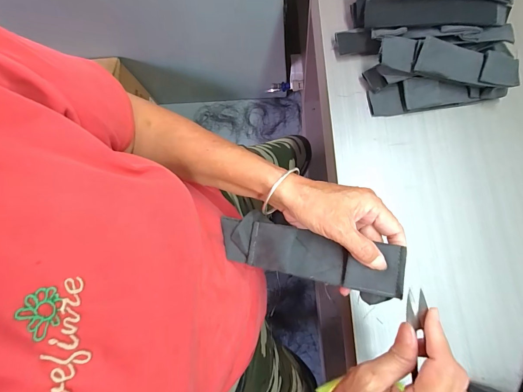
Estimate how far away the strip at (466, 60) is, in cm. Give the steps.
Endpoints: (417, 57), (519, 77)
True size ≈ 14.8 cm
Size in pixels = √((519 - 417)² + (77 - 57)²) = 104 px
Focal length ≈ 290 px
Depth = focal length × true size / size in pixels = 290 × 14.8 / 104 = 41.3 cm
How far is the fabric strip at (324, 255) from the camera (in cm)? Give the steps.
Endpoints: (222, 231), (404, 275)
True size ≈ 18.7 cm
Size in pixels = √((404 - 222)² + (275 - 231)²) = 187 px
Depth = focal length × true size / size in pixels = 290 × 18.7 / 187 = 29.0 cm
